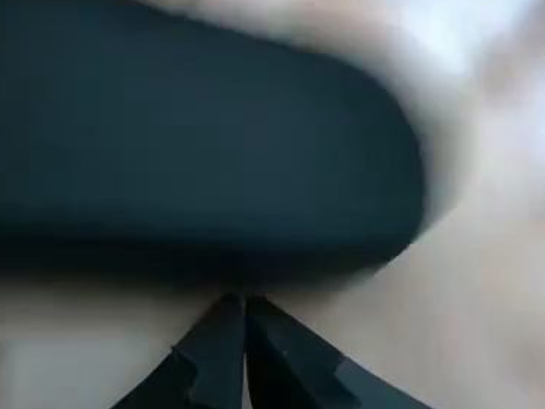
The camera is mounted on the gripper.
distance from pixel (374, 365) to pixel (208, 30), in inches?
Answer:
about 4.5 inches
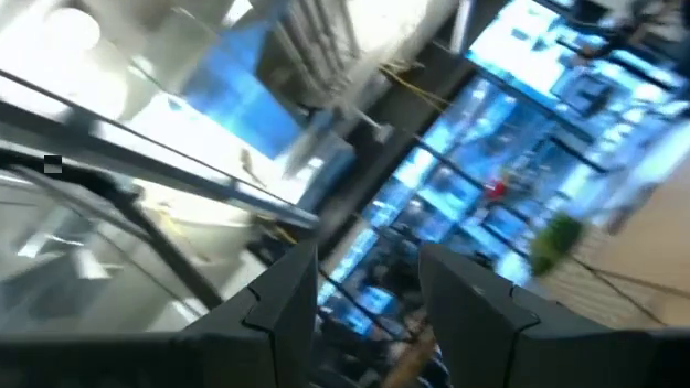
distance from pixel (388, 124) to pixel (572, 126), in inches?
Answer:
about 77.2 inches
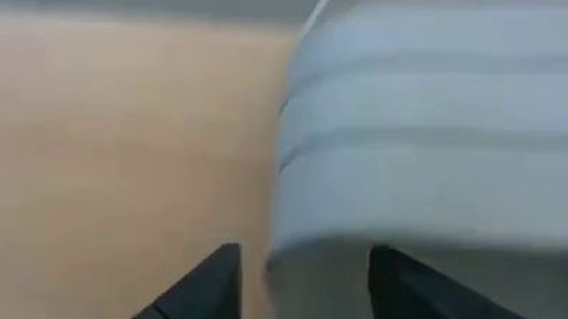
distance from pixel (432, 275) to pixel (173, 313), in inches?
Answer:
about 1.9 inches
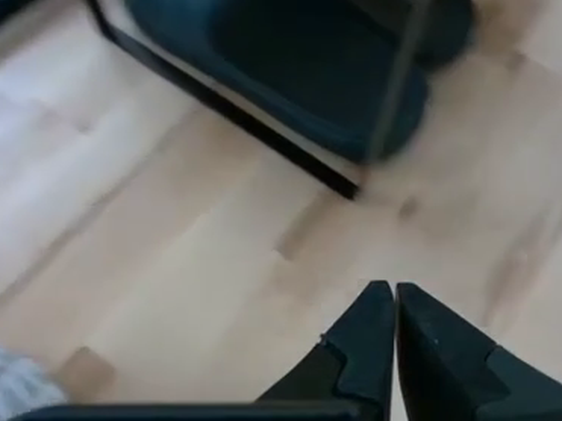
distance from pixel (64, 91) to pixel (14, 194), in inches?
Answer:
about 2.8 inches
